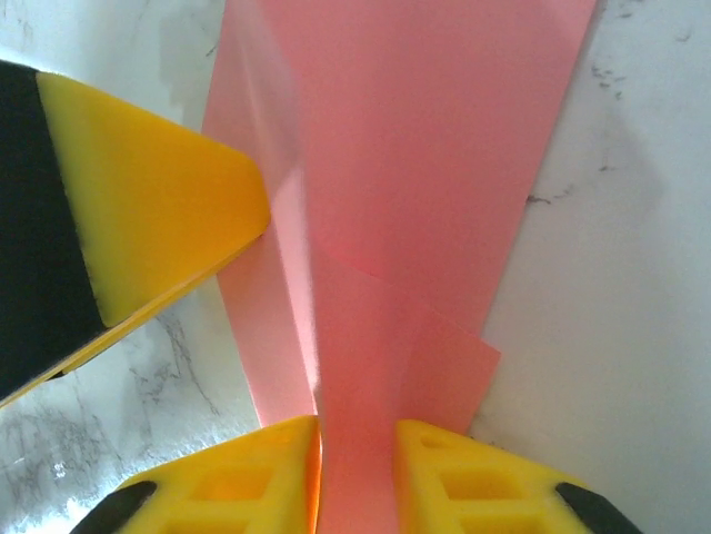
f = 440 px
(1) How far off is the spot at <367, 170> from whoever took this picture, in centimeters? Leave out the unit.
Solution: 9.5
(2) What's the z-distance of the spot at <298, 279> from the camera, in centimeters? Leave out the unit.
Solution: 10.9
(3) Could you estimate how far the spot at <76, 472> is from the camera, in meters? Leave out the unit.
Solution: 0.196
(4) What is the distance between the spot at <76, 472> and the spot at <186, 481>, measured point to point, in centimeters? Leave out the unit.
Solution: 17.7
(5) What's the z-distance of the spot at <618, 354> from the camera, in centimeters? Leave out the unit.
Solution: 7.1
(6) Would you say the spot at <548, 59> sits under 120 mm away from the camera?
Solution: Yes.
